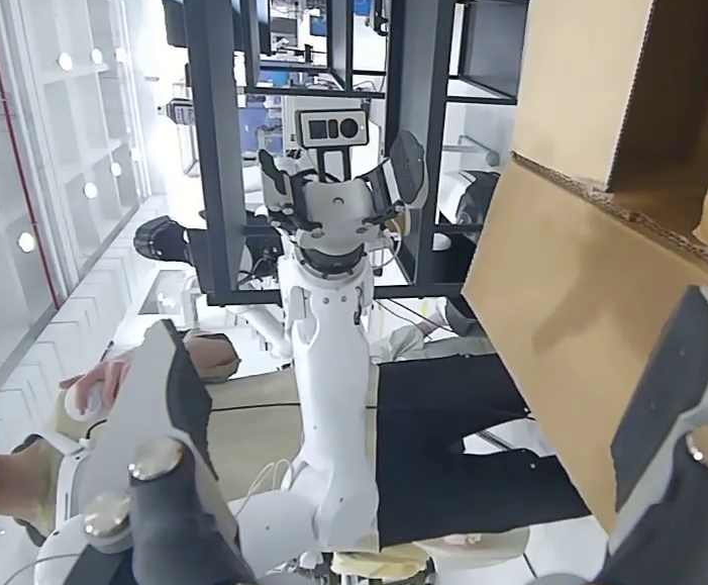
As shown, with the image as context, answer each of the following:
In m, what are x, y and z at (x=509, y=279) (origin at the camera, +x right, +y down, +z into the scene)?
(0.107, -0.004, 0.332)

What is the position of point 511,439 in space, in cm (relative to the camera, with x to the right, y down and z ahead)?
(34.4, 34.1, 105.6)

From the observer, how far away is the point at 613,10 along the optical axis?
0.229 metres

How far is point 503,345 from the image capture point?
1.068ft

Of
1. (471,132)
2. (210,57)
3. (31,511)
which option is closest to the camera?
(210,57)

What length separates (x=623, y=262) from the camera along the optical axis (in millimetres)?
225

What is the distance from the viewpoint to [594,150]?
0.863 feet

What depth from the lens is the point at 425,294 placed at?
922 millimetres

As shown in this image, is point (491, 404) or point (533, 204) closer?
point (533, 204)

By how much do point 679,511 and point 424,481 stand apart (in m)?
0.906

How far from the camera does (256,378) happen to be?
992 millimetres

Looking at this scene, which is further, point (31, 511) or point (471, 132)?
point (471, 132)

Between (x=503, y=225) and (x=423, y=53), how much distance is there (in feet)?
1.668

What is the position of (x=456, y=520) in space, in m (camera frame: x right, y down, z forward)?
(0.189, 0.441, 0.918)

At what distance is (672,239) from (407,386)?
0.842 meters

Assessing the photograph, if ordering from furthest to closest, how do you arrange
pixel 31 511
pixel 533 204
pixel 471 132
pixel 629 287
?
pixel 471 132 → pixel 31 511 → pixel 533 204 → pixel 629 287

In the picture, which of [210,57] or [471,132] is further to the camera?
[471,132]

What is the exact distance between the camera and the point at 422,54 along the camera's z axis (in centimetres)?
74.6

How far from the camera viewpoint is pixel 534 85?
0.318m

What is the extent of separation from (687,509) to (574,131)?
10.53 inches

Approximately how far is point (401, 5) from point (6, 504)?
1.071 metres

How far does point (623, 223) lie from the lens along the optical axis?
230mm

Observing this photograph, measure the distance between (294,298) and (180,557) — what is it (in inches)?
17.68
